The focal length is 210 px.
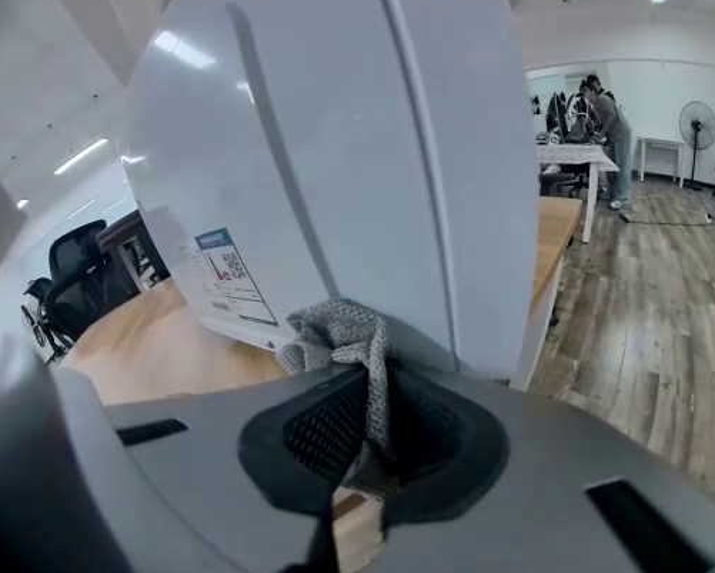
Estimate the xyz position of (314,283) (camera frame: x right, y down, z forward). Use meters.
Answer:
(-0.021, -0.001, 0.108)

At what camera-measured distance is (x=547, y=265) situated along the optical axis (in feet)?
0.549

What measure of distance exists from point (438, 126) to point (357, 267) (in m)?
0.066

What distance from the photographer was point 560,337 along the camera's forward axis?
2.565 ft

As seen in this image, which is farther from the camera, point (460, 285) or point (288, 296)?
point (288, 296)

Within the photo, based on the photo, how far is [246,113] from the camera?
5.9cm

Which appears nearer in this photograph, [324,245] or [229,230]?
[324,245]

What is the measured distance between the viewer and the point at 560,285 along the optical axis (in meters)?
1.003

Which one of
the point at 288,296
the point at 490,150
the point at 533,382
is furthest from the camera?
the point at 533,382

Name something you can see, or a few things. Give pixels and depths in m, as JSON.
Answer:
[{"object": "grey knitted cloth", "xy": [338, 330], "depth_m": 0.112}]

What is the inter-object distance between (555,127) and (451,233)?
2181mm

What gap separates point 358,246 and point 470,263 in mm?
43

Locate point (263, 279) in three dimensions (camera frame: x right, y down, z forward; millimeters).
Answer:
(-50, -3, 111)

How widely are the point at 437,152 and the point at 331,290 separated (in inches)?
3.13

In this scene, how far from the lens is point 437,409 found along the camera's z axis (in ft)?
0.236

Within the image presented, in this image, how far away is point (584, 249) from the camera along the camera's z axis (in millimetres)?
1129

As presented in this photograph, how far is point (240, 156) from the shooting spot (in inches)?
2.80

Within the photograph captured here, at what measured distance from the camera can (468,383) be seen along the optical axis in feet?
0.259
